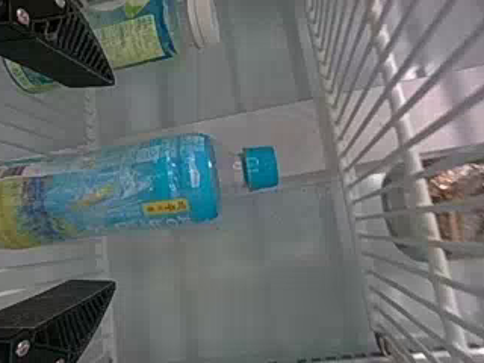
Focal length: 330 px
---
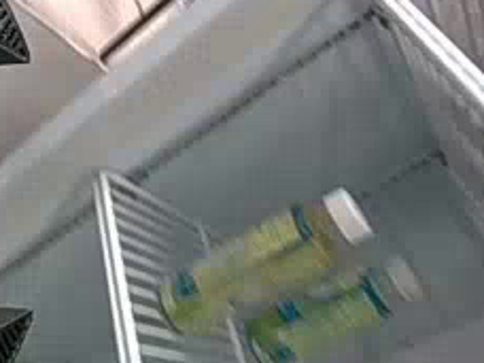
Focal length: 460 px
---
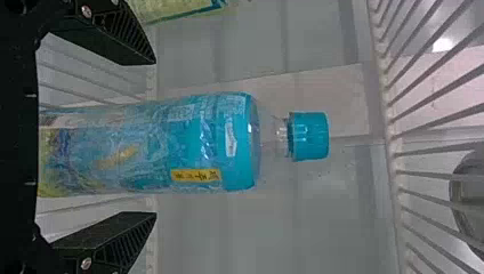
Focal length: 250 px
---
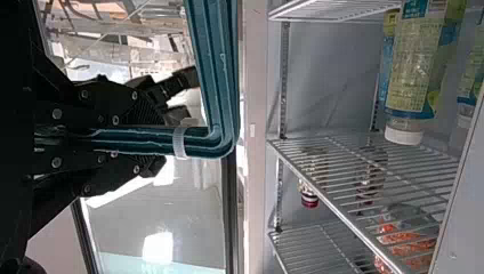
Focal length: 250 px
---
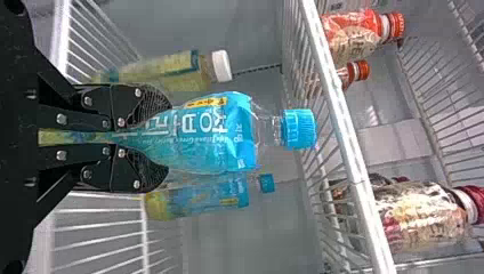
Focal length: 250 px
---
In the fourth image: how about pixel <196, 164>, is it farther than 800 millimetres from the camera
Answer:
yes
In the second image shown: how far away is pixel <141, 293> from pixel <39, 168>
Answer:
My estimate is 152 millimetres.
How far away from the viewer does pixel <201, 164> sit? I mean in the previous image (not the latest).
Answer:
The depth is 1163 millimetres.
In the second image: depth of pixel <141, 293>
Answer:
The depth is 379 millimetres.
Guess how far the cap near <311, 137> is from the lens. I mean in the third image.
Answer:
Close to 141 millimetres.
